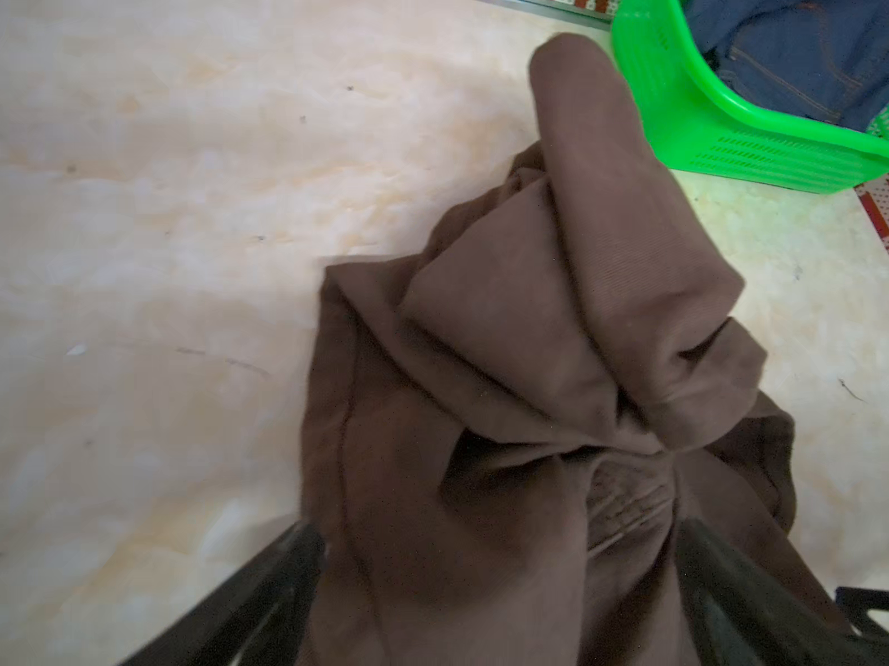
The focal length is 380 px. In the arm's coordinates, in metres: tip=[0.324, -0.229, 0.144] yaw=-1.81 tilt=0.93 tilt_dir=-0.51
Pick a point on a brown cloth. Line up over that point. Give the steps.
Brown cloth: pixel (539, 410)
Going straight down, the gripper lands at: (418, 522)
Gap right in the image ≈ 0.045 m
Gap up in the image ≈ 0.048 m
Image right, in the arm's axes = (cos(yaw), sin(yaw)) = (cos(-1.81), sin(-1.81)) = (-0.237, -0.972)
Image up, in the arm's axes = (-sin(yaw), cos(yaw)) = (0.972, -0.237)
Move = gap right · image right + gap up · image up = 0.045 · (-0.237, -0.972) + 0.048 · (0.972, -0.237) = (0.036, -0.055) m
Target = tip + move = (0.324, -0.229) + (0.036, -0.055) = (0.360, -0.284) m
Length of the move = √(0.036² + (-0.055)²) = 0.066 m
Lined up to begin with (within 0.02 m)? 0.066 ≥ 0.02, so no
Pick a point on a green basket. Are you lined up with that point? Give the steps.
Green basket: pixel (709, 132)
Going straight down, the gripper lands at: (418, 522)
Gap right in the image ≈ 0.222 m
Gap up in the image ≈ 0.288 m
Image right, in the arm's axes = (cos(yaw), sin(yaw)) = (cos(-1.81), sin(-1.81)) = (-0.237, -0.972)
Image up, in the arm's axes = (-sin(yaw), cos(yaw)) = (0.972, -0.237)
Move = gap right · image right + gap up · image up = 0.222 · (-0.237, -0.972) + 0.288 · (0.972, -0.237) = (0.227, -0.284) m
Target = tip + move = (0.324, -0.229) + (0.227, -0.284) = (0.551, -0.513) m
Length of the move = √(0.227² + (-0.284)²) = 0.364 m
Lined up (within 0.02 m)? 0.364 ≥ 0.02, so no
